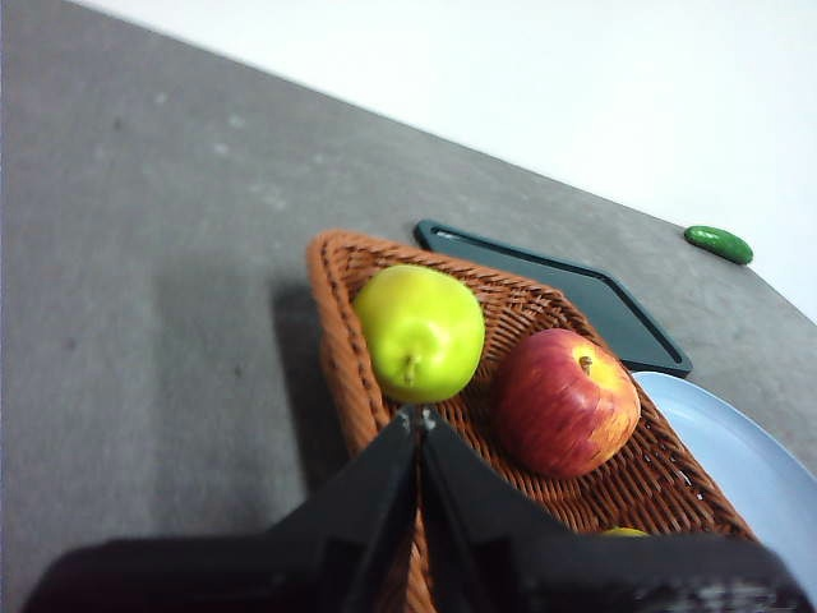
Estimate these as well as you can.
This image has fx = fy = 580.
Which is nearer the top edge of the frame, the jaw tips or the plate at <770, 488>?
The jaw tips are nearer the top of the frame than the plate at <770, 488>.

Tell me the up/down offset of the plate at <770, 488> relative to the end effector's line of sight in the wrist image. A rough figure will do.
Shift 224 millimetres down to line up.

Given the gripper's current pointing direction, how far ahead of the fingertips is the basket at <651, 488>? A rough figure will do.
It's 139 millimetres.

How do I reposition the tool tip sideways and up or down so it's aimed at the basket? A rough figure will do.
That's 123 millimetres to the right and 125 millimetres down.

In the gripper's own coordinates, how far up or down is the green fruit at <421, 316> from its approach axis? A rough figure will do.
The gripper's vertical error to the green fruit at <421, 316>, expressed in its own frame, is 25 millimetres down.

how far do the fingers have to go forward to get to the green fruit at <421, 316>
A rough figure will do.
132 millimetres from the fingertips.

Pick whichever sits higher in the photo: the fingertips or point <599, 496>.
In the photo, the fingertips appear higher than point <599, 496>.

